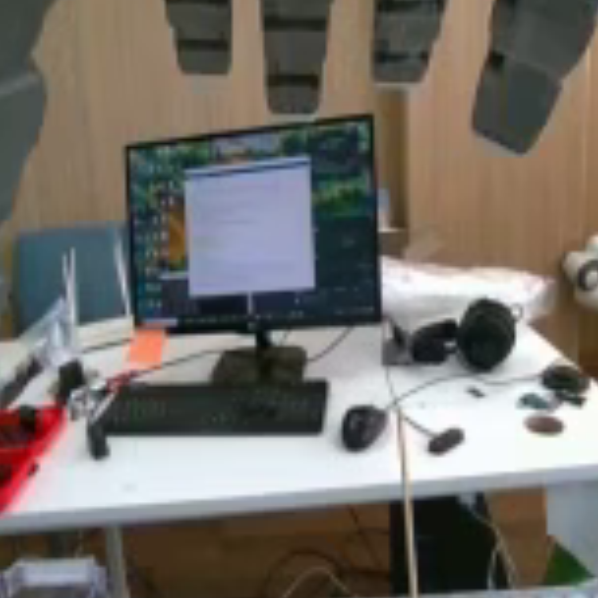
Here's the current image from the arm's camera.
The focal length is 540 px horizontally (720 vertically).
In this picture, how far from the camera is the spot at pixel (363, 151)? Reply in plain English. I'd say 109.9cm.
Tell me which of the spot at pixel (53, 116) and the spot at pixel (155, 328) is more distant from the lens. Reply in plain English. Probably the spot at pixel (53, 116).
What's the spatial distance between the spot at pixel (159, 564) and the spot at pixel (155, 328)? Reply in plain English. The distance is about 101.0cm.
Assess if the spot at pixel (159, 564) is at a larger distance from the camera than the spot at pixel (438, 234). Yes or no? No
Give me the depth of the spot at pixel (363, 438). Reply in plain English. Depth: 88.8cm.
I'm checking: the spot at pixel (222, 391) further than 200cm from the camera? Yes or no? No
